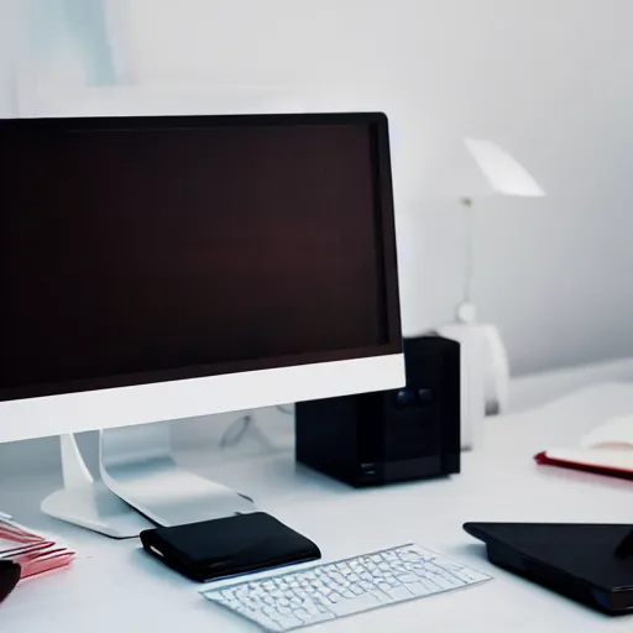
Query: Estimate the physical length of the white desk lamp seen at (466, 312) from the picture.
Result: approximately 0.39 m
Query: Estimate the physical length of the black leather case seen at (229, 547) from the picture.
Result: approximately 0.17 m
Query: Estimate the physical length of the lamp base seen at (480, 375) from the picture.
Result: approximately 0.16 m
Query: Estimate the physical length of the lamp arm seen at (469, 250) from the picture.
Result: approximately 0.15 m
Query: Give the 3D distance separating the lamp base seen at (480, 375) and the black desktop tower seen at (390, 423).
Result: approximately 0.22 m
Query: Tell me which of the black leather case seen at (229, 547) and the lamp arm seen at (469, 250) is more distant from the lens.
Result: the lamp arm
